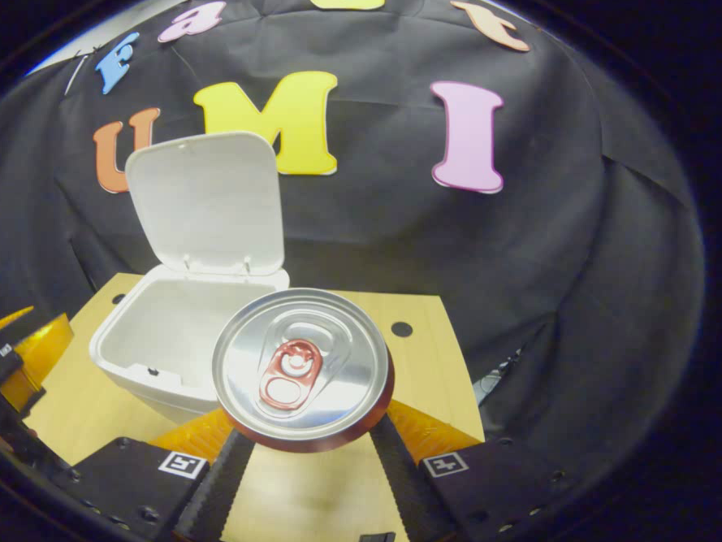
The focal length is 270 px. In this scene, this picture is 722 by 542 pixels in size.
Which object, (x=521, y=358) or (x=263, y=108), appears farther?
(x=521, y=358)

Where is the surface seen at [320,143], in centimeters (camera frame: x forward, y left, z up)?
(50.1, 7.5, 31.8)

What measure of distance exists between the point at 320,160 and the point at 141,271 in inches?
29.25

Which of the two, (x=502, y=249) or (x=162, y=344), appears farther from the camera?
(x=502, y=249)

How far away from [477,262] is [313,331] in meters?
0.650

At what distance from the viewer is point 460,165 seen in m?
0.486

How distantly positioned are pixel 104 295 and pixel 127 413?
1.754 ft

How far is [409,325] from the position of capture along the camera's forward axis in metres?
0.641

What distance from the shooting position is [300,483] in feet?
0.887

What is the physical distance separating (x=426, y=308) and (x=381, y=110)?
0.575m

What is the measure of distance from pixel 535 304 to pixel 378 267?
0.500 metres

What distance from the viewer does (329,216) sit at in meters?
0.591

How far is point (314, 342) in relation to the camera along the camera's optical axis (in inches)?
3.61

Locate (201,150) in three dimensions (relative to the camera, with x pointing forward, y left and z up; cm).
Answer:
(19.7, 15.0, 14.2)

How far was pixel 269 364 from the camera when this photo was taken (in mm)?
84

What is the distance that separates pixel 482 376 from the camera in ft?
3.062

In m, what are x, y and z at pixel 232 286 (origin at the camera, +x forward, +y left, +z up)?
(0.303, 0.163, -0.021)

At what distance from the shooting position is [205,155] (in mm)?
202

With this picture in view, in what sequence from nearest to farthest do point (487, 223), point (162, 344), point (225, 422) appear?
1. point (225, 422)
2. point (162, 344)
3. point (487, 223)

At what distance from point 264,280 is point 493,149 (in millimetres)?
544

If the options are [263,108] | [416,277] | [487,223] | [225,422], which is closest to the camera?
[225,422]

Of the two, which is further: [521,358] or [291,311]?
[521,358]

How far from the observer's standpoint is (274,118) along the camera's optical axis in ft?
1.520
